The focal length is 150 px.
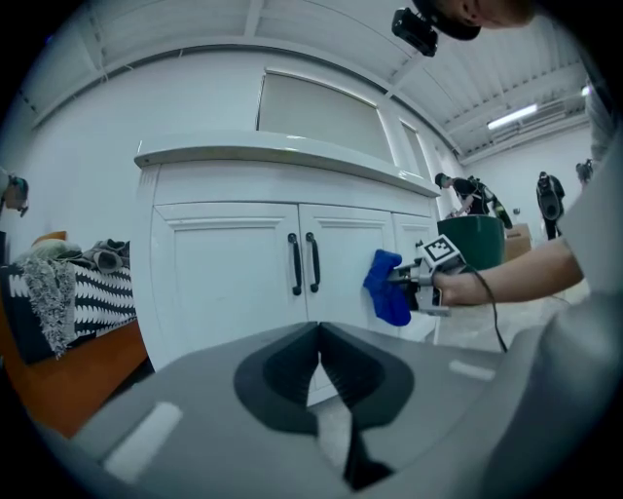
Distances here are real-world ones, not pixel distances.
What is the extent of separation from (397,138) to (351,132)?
65.9 centimetres

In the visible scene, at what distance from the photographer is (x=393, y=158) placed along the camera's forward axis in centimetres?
146.9

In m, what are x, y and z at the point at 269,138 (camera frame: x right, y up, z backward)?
(-0.089, 0.218, -0.243)

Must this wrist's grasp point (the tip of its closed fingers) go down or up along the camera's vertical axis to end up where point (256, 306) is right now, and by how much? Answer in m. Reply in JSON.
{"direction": "down", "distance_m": 0.053}

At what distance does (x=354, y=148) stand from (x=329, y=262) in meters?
1.389

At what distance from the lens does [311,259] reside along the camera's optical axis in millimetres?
299

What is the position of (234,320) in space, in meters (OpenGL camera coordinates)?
(-0.146, -0.129, -0.233)

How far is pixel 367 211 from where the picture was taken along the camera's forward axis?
0.373m

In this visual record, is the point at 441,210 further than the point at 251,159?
Yes

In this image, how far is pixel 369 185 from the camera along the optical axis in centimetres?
38.6

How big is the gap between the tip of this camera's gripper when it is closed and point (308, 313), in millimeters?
196

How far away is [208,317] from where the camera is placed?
0.215 m

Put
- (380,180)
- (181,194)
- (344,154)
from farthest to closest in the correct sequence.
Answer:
(380,180)
(344,154)
(181,194)

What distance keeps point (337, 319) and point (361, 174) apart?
374 mm

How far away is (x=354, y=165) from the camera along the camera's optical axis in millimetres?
326

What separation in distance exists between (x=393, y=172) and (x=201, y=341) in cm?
62.6

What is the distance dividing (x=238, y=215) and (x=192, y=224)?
0.086 meters

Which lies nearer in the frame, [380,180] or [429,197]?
[380,180]

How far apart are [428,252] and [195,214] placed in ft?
1.510

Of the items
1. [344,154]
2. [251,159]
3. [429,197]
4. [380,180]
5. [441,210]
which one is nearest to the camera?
[251,159]

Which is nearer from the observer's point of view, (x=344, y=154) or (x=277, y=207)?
(x=277, y=207)

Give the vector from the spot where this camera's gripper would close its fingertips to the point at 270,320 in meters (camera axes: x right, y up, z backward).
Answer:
(-0.092, -0.082, -0.147)

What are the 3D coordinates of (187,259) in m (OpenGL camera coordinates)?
(-0.223, -0.018, -0.210)

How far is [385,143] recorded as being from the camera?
144.5 cm

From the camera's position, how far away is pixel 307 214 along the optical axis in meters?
0.305

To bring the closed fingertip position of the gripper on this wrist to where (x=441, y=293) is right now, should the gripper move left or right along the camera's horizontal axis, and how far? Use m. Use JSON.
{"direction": "right", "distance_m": 0.238}

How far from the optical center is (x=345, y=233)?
34.1 centimetres
